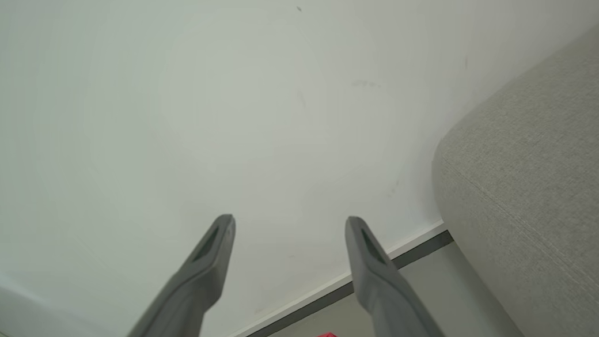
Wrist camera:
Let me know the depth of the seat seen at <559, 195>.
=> 0.238 m
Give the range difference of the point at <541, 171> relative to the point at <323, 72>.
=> -0.268 m
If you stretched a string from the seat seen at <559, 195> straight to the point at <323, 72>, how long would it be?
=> 0.397 m
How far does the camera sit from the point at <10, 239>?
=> 0.667 m
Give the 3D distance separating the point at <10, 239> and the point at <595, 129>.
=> 1.120 m
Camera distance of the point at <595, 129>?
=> 0.247 m
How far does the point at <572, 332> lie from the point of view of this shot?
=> 0.194 m
